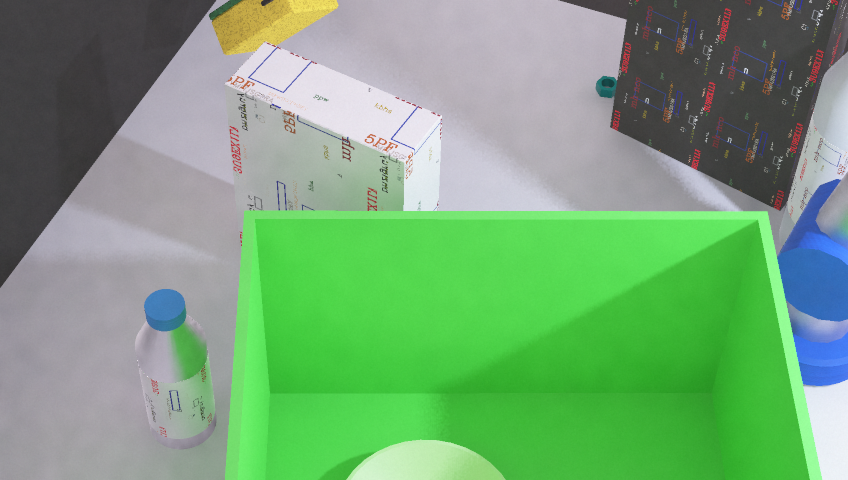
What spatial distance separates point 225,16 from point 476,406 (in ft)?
1.366

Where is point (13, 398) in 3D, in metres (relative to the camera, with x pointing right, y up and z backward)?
(-0.335, -0.129, -1.334)

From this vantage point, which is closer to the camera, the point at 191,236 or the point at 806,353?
the point at 806,353

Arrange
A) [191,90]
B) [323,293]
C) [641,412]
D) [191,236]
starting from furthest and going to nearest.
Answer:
[191,90] → [191,236] → [641,412] → [323,293]

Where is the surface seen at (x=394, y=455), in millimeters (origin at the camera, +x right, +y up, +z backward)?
(-23, -169, -1278)

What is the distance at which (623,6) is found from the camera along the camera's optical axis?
2.702 metres

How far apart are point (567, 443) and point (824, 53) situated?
0.382 metres

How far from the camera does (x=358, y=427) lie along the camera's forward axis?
1.319m

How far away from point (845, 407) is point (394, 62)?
1.811 ft

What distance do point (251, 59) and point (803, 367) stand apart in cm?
51.5

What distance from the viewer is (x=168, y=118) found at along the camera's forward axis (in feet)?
5.071

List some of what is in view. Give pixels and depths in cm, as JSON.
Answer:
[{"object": "nut", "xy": [605, 90], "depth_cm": 157.0}, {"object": "bottle", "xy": [175, 373], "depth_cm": 122.8}]

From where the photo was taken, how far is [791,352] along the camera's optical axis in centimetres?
110.7

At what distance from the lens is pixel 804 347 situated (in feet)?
4.402

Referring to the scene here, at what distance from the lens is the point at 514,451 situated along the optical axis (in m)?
1.308

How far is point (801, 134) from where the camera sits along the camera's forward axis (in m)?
1.409

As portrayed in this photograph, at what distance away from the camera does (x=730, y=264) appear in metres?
1.222

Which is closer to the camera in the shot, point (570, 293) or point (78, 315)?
point (570, 293)
